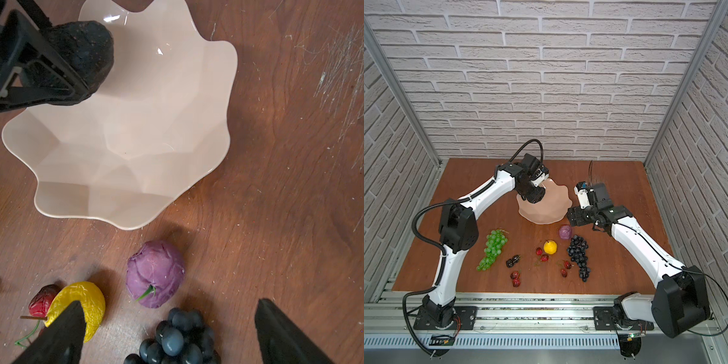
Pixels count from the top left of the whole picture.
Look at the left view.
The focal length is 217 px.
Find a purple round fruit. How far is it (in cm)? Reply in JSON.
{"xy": [155, 274], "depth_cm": 19.8}
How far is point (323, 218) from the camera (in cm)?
23.0
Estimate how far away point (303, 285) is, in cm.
22.2
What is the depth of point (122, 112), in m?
0.29
